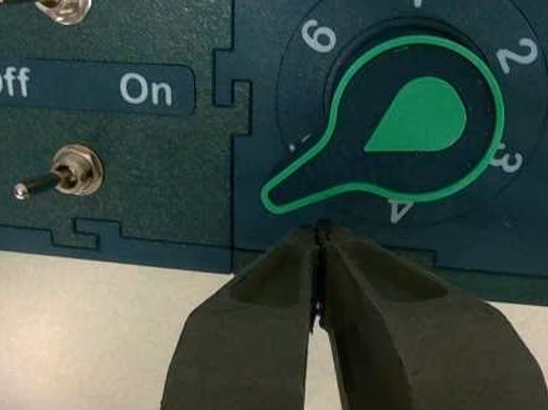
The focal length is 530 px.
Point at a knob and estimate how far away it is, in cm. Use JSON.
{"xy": [434, 115], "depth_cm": 12.6}
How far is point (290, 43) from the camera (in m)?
0.147
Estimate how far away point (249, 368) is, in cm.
7.1
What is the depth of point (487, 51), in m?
0.140
